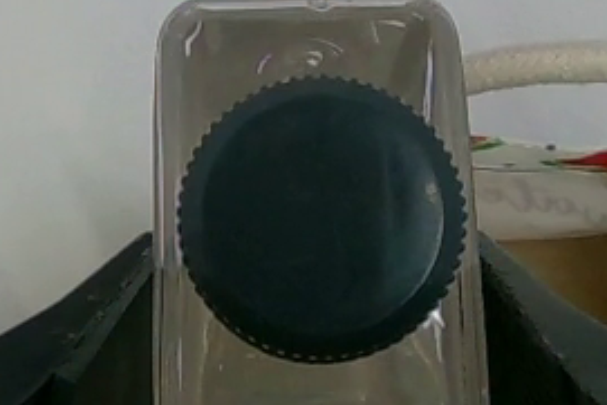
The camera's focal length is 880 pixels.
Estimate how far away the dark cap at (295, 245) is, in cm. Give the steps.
True size ≈ 3.4 cm
Edge pixels: (220, 321), (421, 120)
Size in pixels = √((421 − 220)² + (321 − 120)²) = 284 px
Distance from the camera = focal length × true size ÷ size in pixels = 880 × 3.4 ÷ 284 = 10.5 cm
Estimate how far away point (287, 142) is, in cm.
10.7
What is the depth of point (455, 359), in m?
0.115
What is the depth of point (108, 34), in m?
0.471
